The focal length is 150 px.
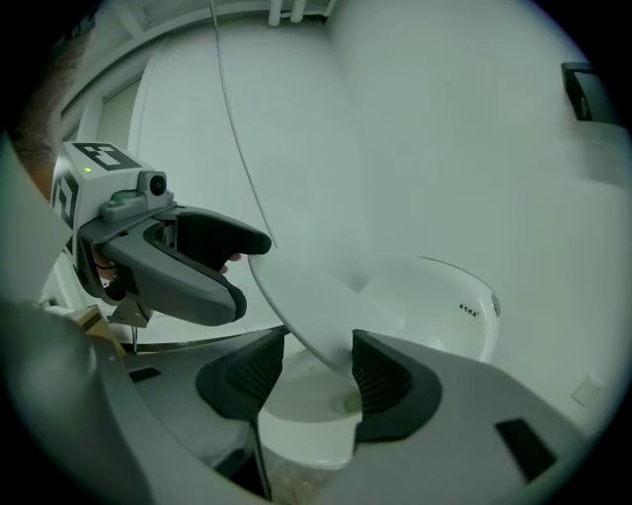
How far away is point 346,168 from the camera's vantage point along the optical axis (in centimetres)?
89.0

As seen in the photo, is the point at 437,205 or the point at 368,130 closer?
the point at 437,205

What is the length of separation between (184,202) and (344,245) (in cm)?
104.6

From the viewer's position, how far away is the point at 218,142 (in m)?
0.662

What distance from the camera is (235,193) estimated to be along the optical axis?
758 millimetres

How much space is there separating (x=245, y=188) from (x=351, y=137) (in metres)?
0.775

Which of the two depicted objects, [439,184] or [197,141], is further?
[197,141]

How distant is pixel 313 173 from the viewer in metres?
0.847

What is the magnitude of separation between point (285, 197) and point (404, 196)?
0.648 meters

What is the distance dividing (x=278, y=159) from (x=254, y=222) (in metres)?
0.402

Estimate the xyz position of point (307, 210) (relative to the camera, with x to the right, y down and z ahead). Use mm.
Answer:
(-53, -264, 887)

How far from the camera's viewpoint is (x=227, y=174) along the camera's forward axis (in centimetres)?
72.2

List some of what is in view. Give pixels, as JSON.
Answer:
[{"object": "lid", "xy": [307, 296]}]

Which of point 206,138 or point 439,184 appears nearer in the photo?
point 439,184

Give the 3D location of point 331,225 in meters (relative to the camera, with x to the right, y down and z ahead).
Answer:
(0.097, -0.183, 0.946)

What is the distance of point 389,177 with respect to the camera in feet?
2.347

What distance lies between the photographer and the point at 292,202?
854 mm

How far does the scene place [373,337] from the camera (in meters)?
0.086
